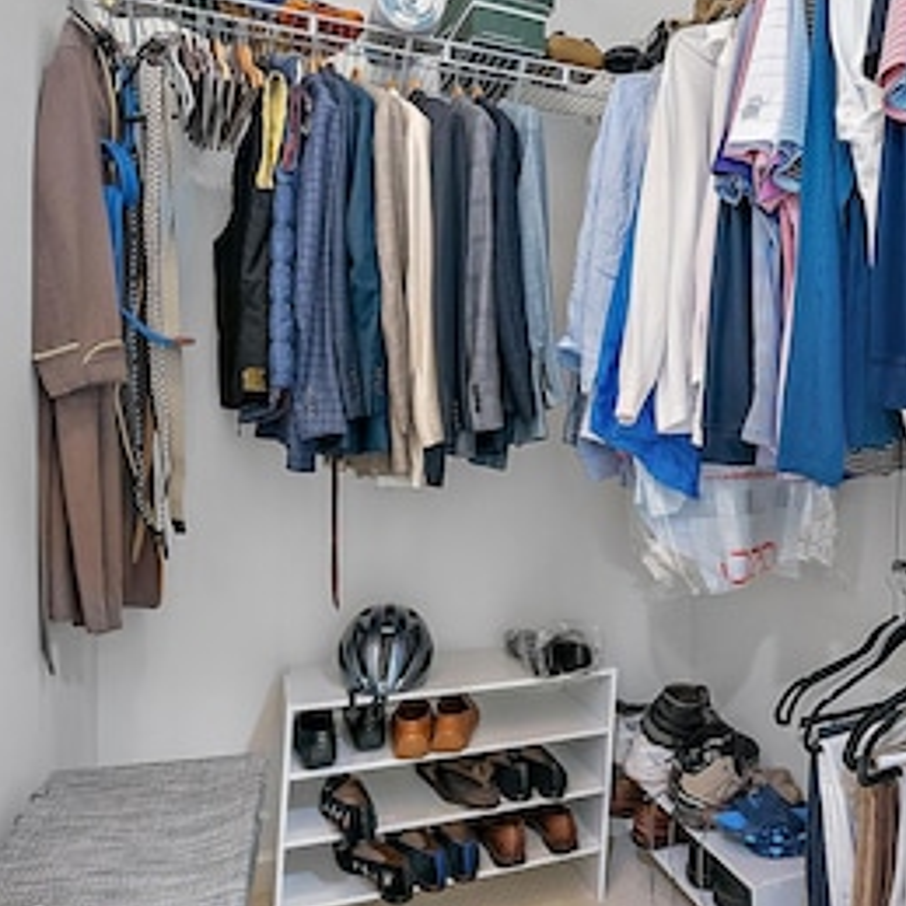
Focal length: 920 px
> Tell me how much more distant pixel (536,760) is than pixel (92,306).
roughly 0.68 m
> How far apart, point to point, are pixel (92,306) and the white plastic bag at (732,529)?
roughly 1.13 m
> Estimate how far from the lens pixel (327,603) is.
roughly 2.15 m
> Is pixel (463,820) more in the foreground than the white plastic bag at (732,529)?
no
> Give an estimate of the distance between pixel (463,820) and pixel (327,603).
roughly 0.58 m
